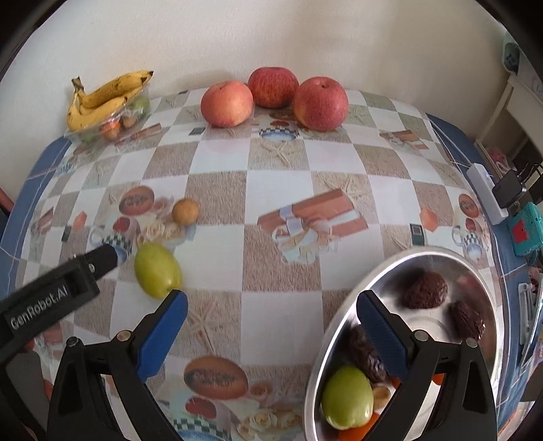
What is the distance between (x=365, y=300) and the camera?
0.317 feet

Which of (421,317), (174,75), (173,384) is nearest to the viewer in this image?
(173,384)

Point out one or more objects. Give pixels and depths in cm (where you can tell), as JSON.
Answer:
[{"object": "green fruit", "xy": [347, 397], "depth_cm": 9.6}, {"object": "teal box", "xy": [524, 231]}, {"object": "small brown round fruit", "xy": [185, 211], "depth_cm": 17.2}, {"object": "white power strip", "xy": [487, 193]}, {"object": "metal plate", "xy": [339, 326], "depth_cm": 12.1}]

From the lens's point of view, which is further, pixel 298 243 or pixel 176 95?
pixel 176 95

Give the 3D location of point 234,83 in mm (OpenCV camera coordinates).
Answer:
(-45, -190, 212)

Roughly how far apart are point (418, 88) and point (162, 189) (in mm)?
514

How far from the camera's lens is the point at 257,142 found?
0.232 m

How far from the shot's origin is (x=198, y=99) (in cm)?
30.1

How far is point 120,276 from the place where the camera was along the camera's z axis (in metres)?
0.164

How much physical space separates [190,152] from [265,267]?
165 mm

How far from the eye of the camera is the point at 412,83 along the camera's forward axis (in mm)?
273

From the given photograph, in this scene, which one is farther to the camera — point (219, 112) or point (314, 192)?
point (219, 112)

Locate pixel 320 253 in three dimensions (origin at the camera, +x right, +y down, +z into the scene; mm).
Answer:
(43, 17, 175)

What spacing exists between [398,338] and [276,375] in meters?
0.106

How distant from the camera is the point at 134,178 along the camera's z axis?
0.213m

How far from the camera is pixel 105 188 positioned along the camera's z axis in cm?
21.0

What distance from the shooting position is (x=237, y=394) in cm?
12.4

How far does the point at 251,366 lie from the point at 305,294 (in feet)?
0.237
